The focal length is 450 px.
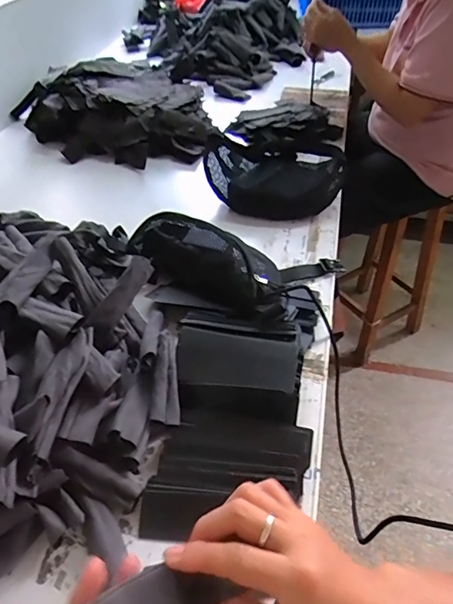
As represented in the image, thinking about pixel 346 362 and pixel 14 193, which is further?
pixel 346 362

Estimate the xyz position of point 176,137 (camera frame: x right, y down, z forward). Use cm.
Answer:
(-11.5, -37.5, 102.5)

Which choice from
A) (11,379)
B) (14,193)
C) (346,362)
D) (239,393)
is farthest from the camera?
(346,362)

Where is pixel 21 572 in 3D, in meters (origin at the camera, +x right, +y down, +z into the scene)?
(-0.201, 0.267, 0.443)

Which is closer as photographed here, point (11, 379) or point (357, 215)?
point (11, 379)

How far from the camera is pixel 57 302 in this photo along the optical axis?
0.540 metres

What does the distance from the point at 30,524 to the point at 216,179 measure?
0.656 m

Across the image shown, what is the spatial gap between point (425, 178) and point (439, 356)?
79.7cm

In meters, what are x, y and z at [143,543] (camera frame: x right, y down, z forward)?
(-0.084, 0.245, 0.457)

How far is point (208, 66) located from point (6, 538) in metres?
1.283

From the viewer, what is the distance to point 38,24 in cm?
130.3

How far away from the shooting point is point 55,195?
40.21 inches

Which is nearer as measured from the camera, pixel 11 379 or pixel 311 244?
pixel 11 379

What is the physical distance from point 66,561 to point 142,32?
1.688 metres

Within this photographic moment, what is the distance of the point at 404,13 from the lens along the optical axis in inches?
40.40

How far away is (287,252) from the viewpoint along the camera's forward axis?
2.602 feet

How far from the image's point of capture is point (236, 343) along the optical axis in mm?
571

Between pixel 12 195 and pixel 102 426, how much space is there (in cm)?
73.6

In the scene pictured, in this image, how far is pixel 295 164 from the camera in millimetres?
897

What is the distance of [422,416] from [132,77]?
1.311 metres

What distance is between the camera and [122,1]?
64.96 inches

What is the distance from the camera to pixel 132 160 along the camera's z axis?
1.004m

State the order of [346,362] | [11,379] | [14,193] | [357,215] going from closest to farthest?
[11,379] < [14,193] < [357,215] < [346,362]
